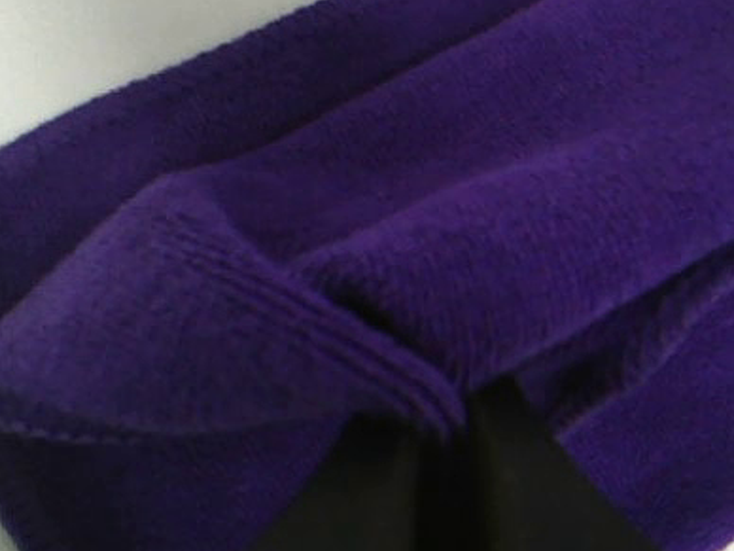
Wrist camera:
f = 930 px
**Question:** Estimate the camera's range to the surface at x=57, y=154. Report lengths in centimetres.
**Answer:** The surface at x=57, y=154 sits about 15.3 centimetres away.

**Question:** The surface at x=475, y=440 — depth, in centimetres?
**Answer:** It's roughly 9.6 centimetres from the lens.

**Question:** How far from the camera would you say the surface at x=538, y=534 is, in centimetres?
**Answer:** Somewhere near 8.0 centimetres.

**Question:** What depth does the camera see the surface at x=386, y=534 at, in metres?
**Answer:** Approximately 0.081 metres.

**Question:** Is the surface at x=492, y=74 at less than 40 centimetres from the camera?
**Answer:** Yes.

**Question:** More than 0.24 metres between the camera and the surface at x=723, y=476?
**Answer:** No.

